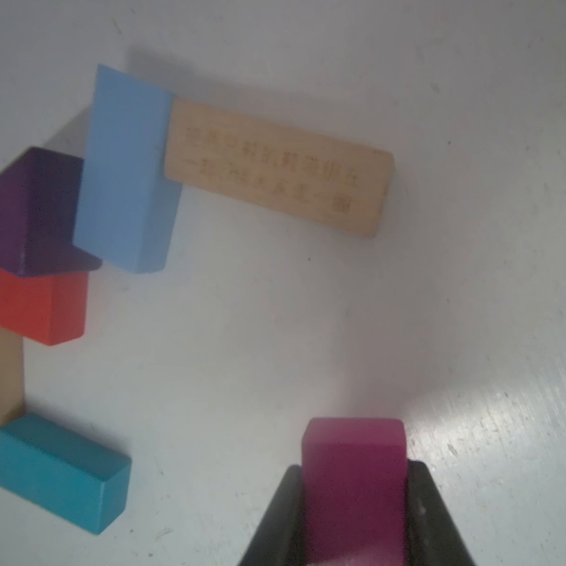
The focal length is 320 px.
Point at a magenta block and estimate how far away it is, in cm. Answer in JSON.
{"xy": [353, 451], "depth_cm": 7.8}
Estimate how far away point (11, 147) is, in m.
0.13
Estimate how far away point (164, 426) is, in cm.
13.7
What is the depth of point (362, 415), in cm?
12.0
